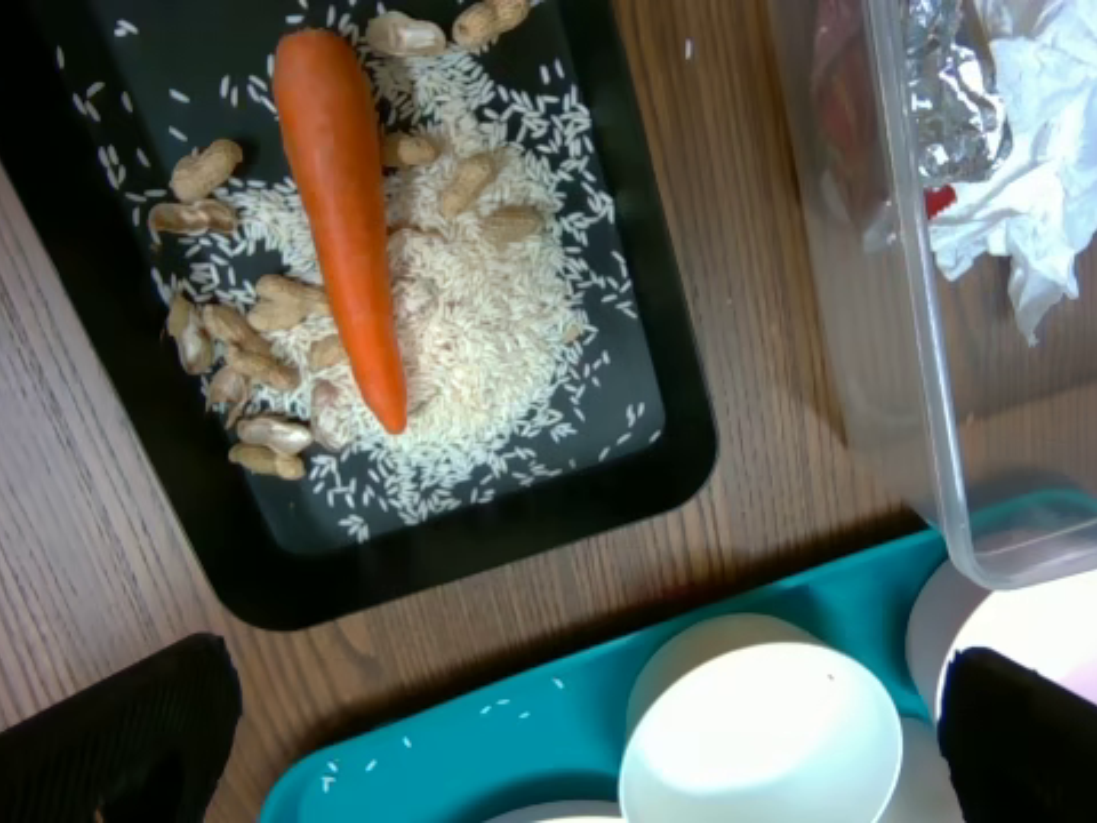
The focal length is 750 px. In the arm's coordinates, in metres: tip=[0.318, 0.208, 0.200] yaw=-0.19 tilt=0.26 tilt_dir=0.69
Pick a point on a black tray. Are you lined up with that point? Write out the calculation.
Black tray: pixel (286, 570)
Spot straight below the gripper: (505, 372)
Error right in the image: about -0.087 m
Error up in the image: about -0.077 m
Image right, in the arm's axes = (cos(yaw), sin(yaw)) = (cos(-0.19), sin(-0.19)) = (0.982, -0.189)
Image up, in the arm's axes = (-sin(yaw), cos(yaw)) = (0.189, 0.982)
Move = error right * image right + error up * image up = -0.087 * (0.982, -0.189) + (-0.077) * (0.189, 0.982) = (-0.100, -0.059) m
New position = tip + move = (0.318, 0.208) + (-0.100, -0.059) = (0.218, 0.149) m
Length of the move = sqrt((-0.100)^2 + (-0.059)^2) = 0.116 m
Lined up (within 0.02 m)? 0.116 >= 0.02, so no
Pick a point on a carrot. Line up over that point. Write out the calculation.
Carrot: pixel (323, 90)
Spot straight below the gripper: (505, 372)
Error right in the image: about -0.055 m
Error up in the image: about 0.095 m
Image right, in the arm's axes = (cos(yaw), sin(yaw)) = (cos(-0.19), sin(-0.19)) = (0.982, -0.189)
Image up, in the arm's axes = (-sin(yaw), cos(yaw)) = (0.189, 0.982)
Move = error right * image right + error up * image up = -0.055 * (0.982, -0.189) + 0.095 * (0.189, 0.982) = (-0.036, 0.104) m
New position = tip + move = (0.318, 0.208) + (-0.036, 0.104) = (0.282, 0.312) m
Length of the move = sqrt((-0.036)^2 + 0.104^2) = 0.110 m
Lined up already (within 0.02 m)? 0.110 >= 0.02, so no
